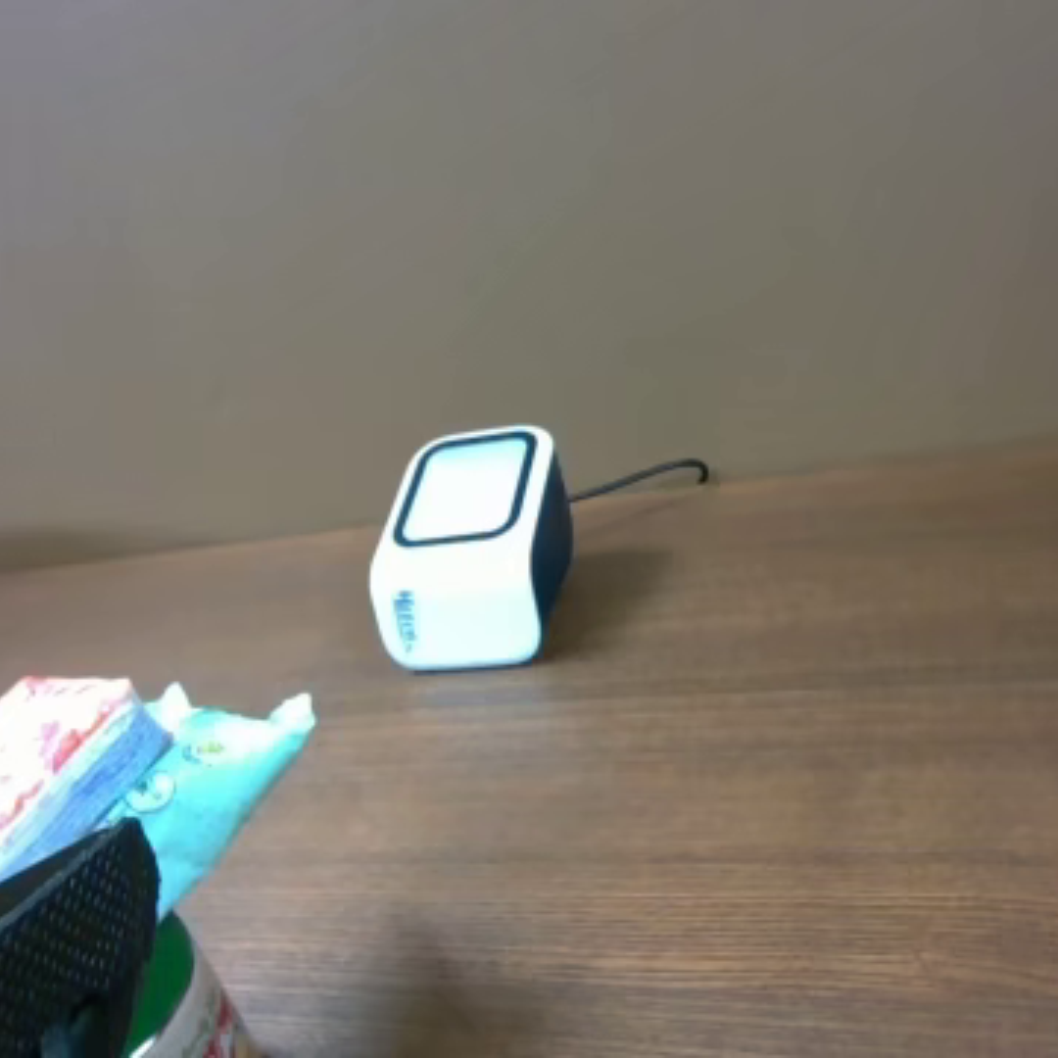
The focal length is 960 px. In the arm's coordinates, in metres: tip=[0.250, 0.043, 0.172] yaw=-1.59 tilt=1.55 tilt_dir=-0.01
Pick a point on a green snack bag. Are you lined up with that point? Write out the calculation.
Green snack bag: pixel (204, 783)
Spot straight below the gripper: below the image
Error right in the image ≈ -0.134 m
Error up in the image ≈ 0.132 m
Image right, in the arm's axes = (cos(yaw), sin(yaw)) = (cos(-1.59), sin(-1.59)) = (-0.019, -1.000)
Image up, in the arm's axes = (-sin(yaw), cos(yaw)) = (1.000, -0.019)
Move = error right * image right + error up * image up = -0.134 * (-0.019, -1.000) + 0.132 * (1.000, -0.019) = (0.135, 0.131) m
Target = tip + move = (0.250, 0.043) + (0.135, 0.131) = (0.385, 0.174) m
Length of the move = sqrt(0.135^2 + 0.131^2) = 0.188 m
Lined up (within 0.02 m)? 0.188 >= 0.02, so no
